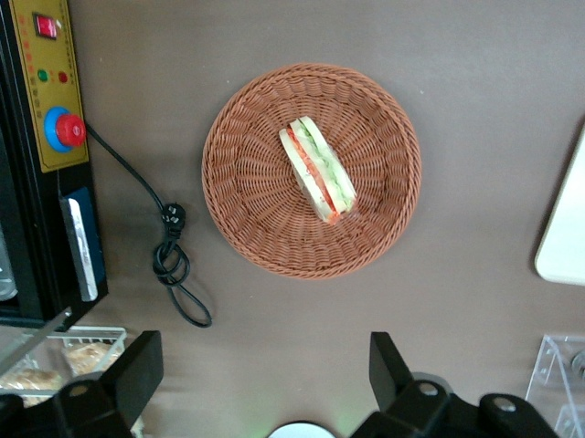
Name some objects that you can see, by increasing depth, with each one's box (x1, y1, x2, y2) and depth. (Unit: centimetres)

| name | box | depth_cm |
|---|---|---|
| black yellow control box | [9, 0, 89, 172] | 41.8 |
| wrapped sandwich | [279, 116, 356, 224] | 43.1 |
| clear plastic container | [0, 225, 17, 301] | 49.2 |
| brown wicker basket | [203, 64, 420, 279] | 52.7 |
| white rectangular object | [535, 128, 585, 286] | 54.1 |
| packaged bread | [0, 368, 63, 407] | 55.1 |
| black power cable | [86, 123, 212, 328] | 58.5 |
| packaged bread | [64, 342, 122, 376] | 61.3 |
| clear plastic container | [526, 335, 585, 438] | 62.2 |

